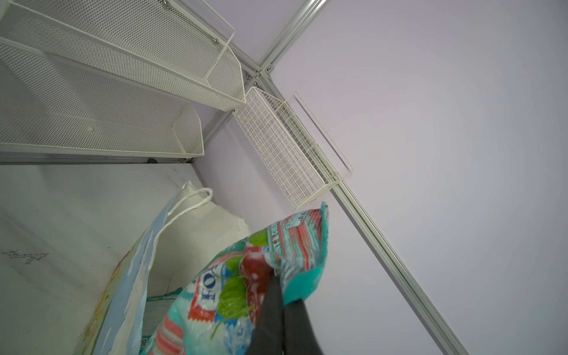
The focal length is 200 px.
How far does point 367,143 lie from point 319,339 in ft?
1.75

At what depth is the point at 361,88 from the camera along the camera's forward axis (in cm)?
50.5

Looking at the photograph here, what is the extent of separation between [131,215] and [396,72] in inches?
27.88

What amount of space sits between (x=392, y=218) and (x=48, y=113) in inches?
28.37

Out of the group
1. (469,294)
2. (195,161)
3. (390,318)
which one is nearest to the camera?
(469,294)

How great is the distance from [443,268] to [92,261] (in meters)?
0.72

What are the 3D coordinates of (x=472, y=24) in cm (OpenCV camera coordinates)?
(39.3, -28.1, 40.7)

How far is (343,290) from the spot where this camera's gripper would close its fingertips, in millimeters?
539

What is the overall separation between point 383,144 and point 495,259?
0.30 metres

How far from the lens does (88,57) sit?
23.8 centimetres

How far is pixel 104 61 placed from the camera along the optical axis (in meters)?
0.25

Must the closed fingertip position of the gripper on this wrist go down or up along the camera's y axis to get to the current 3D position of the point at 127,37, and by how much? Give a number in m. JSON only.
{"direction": "up", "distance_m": 0.267}

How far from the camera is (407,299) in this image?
1.551 ft

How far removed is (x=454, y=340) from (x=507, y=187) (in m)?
0.31

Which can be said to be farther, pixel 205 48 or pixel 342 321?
pixel 342 321

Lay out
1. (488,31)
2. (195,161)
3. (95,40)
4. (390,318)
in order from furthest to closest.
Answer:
(195,161)
(390,318)
(488,31)
(95,40)

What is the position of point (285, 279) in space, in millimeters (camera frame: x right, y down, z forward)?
(2, 42, 82)

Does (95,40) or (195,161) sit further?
(195,161)

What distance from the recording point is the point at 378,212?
495 mm

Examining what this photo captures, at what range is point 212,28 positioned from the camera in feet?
1.43

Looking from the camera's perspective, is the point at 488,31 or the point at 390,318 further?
the point at 390,318

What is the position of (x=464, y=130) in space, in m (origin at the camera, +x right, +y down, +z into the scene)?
(0.385, -0.081, 0.417)

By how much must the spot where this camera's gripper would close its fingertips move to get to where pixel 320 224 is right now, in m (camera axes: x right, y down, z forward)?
(0.020, -0.027, 0.000)

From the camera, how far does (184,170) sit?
0.70 metres

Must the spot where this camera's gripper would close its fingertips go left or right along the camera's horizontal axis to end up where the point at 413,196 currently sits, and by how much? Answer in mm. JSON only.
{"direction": "right", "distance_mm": 308}

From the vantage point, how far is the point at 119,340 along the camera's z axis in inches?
7.44

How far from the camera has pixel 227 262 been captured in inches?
3.95
